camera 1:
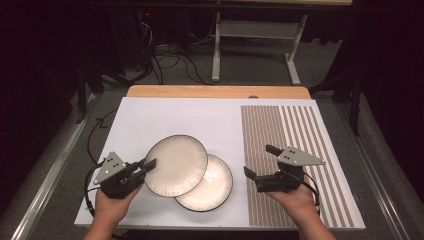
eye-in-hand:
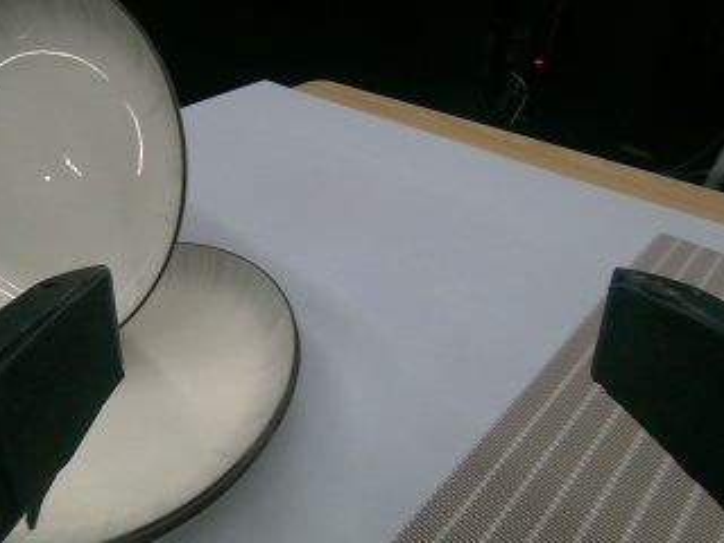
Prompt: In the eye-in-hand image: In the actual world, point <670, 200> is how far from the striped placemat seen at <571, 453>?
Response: about 29.5cm

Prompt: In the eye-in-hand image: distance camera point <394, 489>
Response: about 21.2cm

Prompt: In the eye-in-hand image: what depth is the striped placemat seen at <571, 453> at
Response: about 22.7cm

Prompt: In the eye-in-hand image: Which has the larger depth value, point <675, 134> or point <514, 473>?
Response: point <675, 134>

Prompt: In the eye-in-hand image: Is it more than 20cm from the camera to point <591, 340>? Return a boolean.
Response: true

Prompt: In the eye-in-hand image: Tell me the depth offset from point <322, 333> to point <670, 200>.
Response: about 14.8cm

